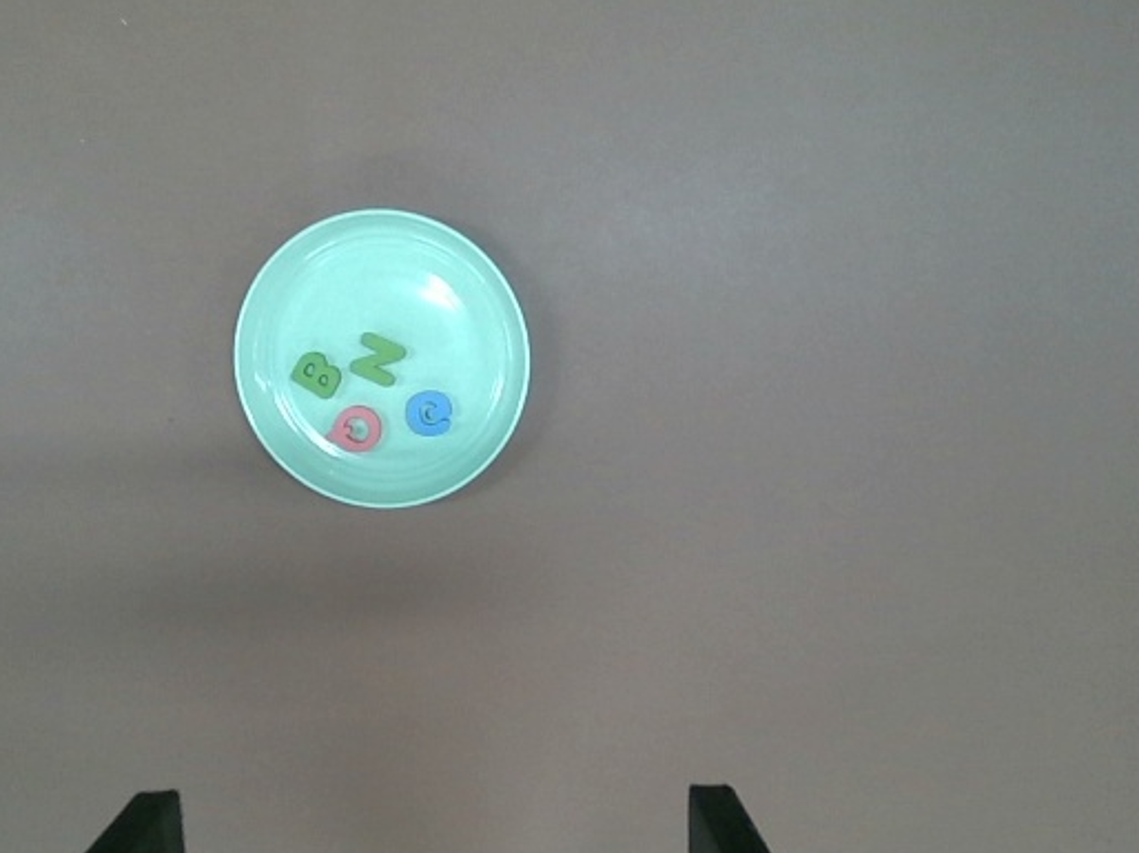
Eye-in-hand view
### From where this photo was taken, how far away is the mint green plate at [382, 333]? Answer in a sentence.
The mint green plate at [382, 333] sits 0.590 m from the camera.

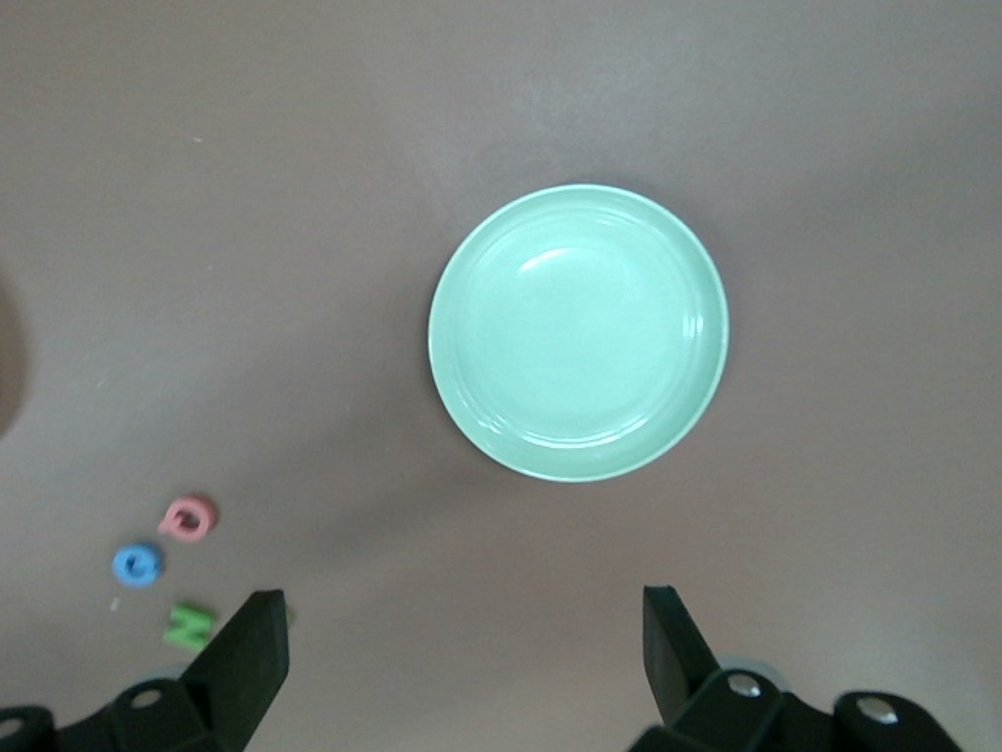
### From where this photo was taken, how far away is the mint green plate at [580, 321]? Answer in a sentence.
The mint green plate at [580, 321] sits 0.418 m from the camera.

